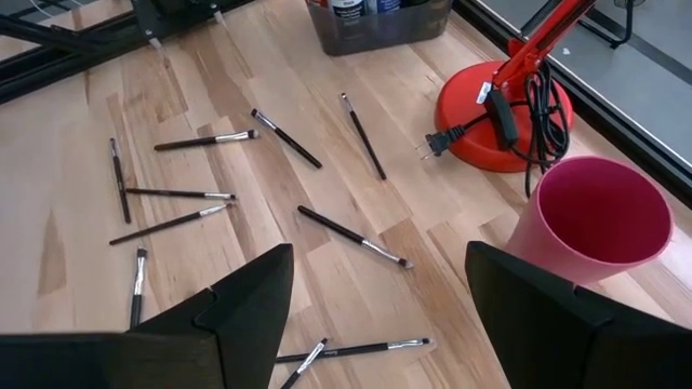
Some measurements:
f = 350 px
- What left-right shift would put the TCP in line with the cup at (595,226) in centimeters? A rough figure will do.
- 17 cm to the right.
- How much distance separates the camera from the cup at (595,226) in centimeters? A rough figure will do.
- 26 cm.
